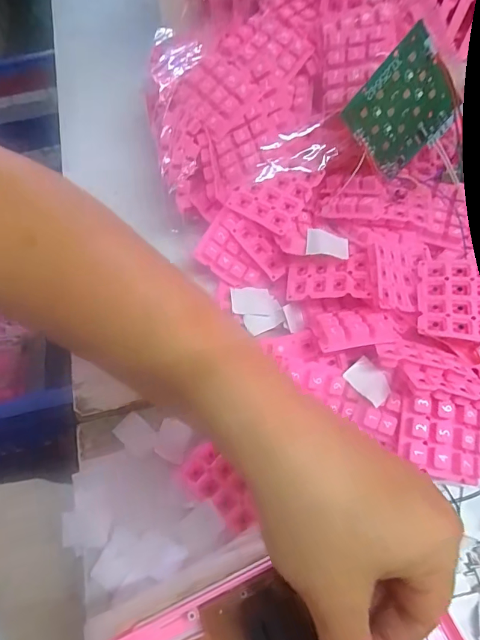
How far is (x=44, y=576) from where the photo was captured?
1.014ft

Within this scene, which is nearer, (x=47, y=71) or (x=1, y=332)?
(x=47, y=71)

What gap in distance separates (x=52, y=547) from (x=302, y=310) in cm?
25.2

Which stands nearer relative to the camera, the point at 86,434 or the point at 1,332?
the point at 86,434

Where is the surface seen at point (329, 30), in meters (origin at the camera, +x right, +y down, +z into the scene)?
(0.069, -0.223, 0.339)

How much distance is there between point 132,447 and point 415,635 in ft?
0.640

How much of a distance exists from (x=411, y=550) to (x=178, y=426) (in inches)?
7.21

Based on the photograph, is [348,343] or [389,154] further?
[389,154]

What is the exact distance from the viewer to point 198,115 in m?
0.332

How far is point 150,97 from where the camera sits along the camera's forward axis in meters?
0.377

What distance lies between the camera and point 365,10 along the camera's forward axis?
34.1 centimetres

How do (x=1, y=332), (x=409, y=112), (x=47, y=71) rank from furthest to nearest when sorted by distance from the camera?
1. (x=1, y=332)
2. (x=47, y=71)
3. (x=409, y=112)

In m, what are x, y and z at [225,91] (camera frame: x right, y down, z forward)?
(-0.011, -0.170, 0.327)

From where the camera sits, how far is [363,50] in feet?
1.081

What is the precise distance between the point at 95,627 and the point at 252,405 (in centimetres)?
16.5

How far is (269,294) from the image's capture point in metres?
0.333

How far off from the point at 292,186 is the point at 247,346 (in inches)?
7.62

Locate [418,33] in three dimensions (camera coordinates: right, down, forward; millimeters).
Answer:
(110, -177, 271)

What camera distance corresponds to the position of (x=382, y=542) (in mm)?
155

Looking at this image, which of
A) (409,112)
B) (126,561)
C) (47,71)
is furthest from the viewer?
(47,71)

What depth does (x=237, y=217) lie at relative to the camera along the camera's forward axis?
0.327m

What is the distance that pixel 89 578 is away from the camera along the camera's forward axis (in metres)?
0.264

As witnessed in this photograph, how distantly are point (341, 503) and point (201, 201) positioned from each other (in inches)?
10.17
